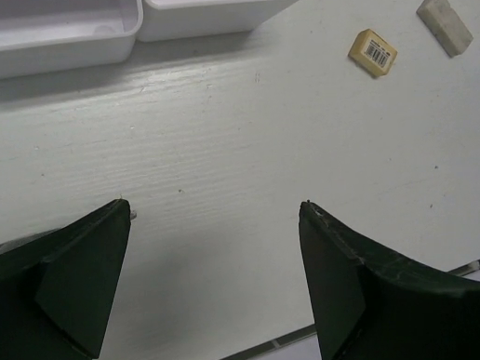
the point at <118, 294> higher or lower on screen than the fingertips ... lower
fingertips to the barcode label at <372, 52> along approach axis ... 16.6 centimeters
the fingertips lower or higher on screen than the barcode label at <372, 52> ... lower
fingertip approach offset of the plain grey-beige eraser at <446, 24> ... 20.7 centimeters
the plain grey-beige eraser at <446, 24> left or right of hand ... right
